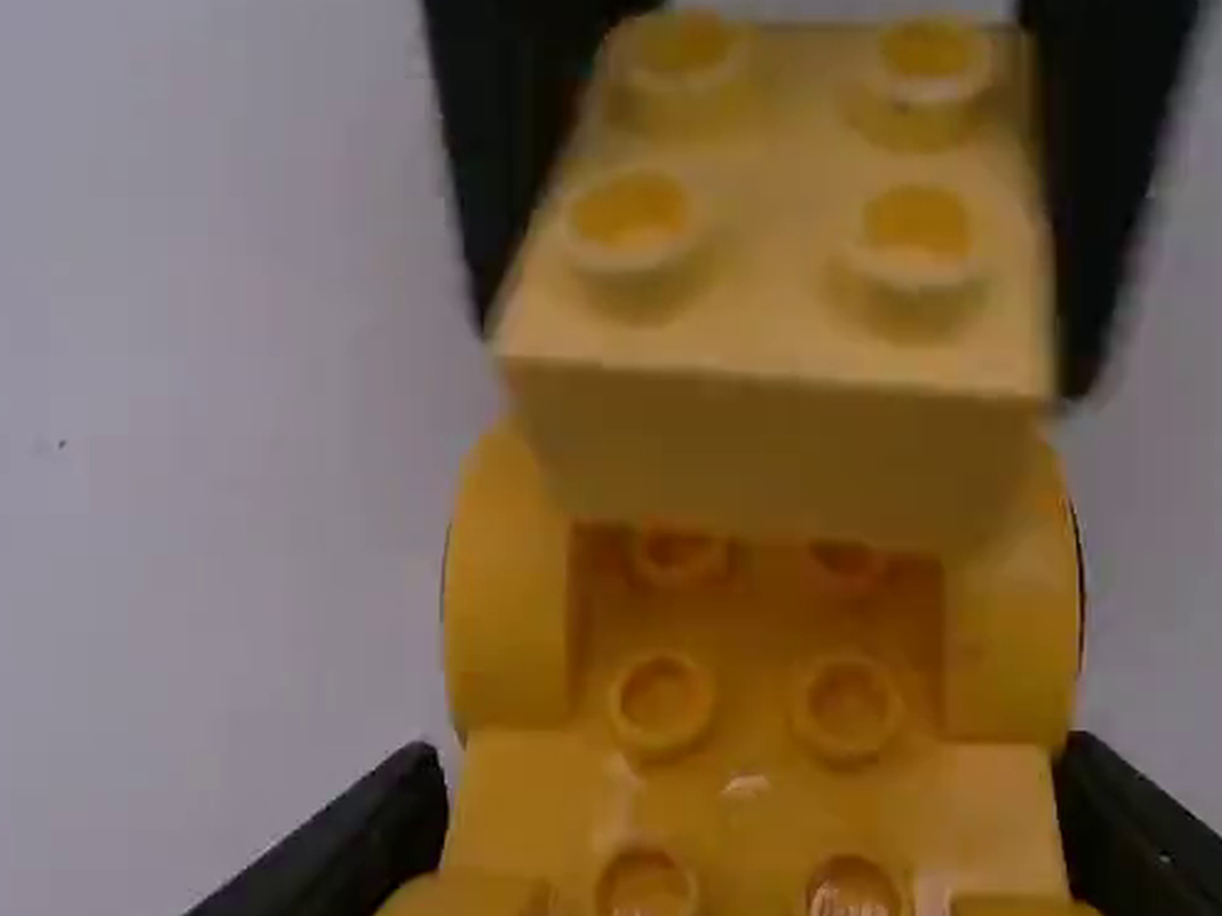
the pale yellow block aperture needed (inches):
1.4
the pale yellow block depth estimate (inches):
2.4
